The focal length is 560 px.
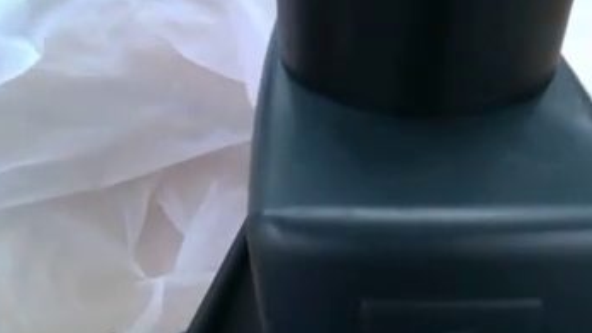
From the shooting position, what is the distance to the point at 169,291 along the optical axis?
220mm

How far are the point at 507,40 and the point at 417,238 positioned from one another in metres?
0.022

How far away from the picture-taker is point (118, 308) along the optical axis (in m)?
0.213

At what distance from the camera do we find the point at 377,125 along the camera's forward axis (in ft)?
0.189

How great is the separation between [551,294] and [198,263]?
0.191 metres

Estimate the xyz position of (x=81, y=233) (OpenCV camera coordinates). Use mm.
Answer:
(-87, 28, 231)

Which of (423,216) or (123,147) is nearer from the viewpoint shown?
(423,216)

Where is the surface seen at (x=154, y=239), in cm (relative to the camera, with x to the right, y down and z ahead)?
(-5.9, 3.1, 23.5)

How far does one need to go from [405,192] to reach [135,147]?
199 mm

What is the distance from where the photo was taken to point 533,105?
0.059 meters

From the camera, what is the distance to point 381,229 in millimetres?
48

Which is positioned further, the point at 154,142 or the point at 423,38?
the point at 154,142

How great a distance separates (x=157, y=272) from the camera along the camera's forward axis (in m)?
0.228

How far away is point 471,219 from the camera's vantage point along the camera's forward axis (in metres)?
0.048

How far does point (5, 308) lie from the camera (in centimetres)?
20.9
